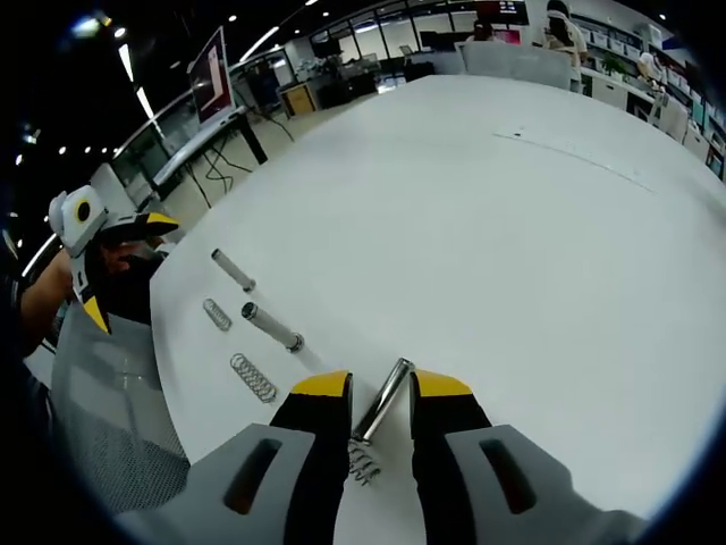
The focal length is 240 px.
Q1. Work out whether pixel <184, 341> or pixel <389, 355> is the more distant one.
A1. pixel <184, 341>

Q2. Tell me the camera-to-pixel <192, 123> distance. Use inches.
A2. 131.6

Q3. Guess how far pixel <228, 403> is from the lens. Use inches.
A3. 6.1

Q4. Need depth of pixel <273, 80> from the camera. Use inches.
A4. 154.1

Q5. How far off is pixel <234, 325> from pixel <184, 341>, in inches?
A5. 3.7

